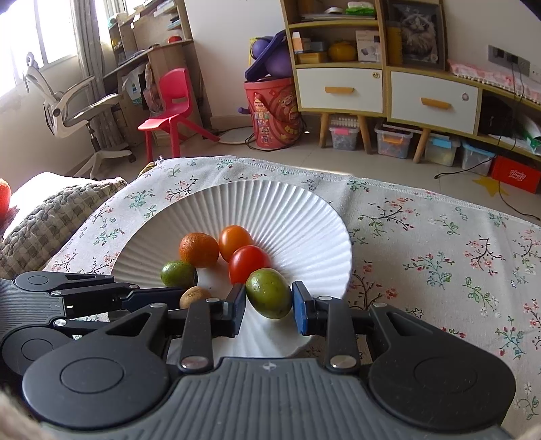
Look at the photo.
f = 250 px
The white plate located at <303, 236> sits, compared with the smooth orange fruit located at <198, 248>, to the right in the photo.
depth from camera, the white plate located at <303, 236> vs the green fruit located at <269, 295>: farther
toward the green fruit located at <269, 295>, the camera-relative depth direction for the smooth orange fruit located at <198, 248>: closer
